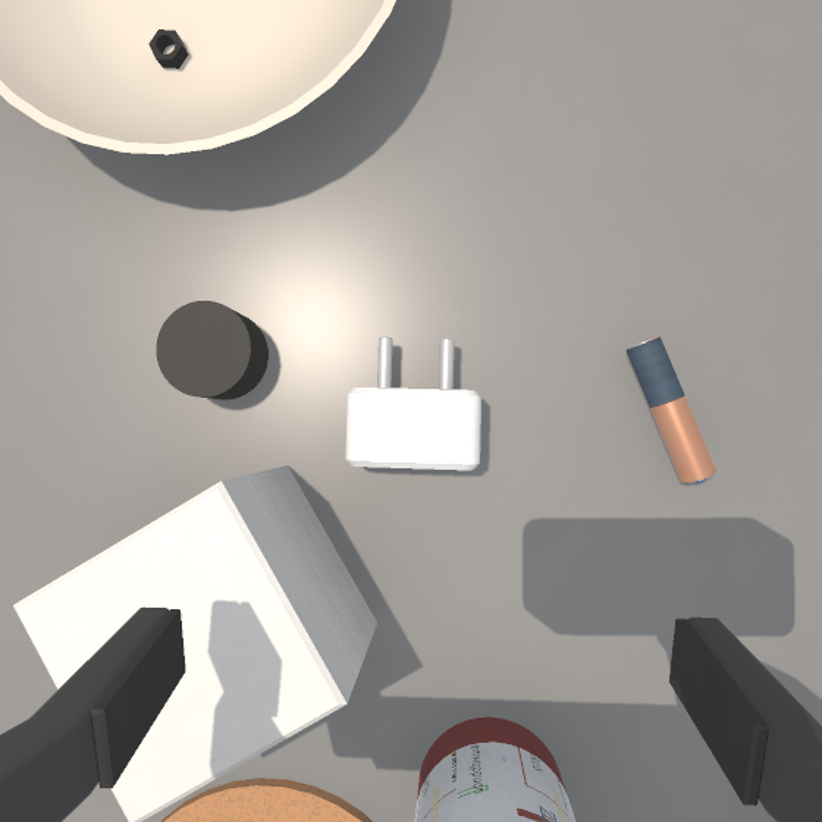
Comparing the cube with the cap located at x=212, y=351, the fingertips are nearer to the cube.
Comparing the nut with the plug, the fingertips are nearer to the plug.
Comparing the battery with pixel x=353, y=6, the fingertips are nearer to the battery.
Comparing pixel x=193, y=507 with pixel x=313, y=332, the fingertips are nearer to pixel x=193, y=507.
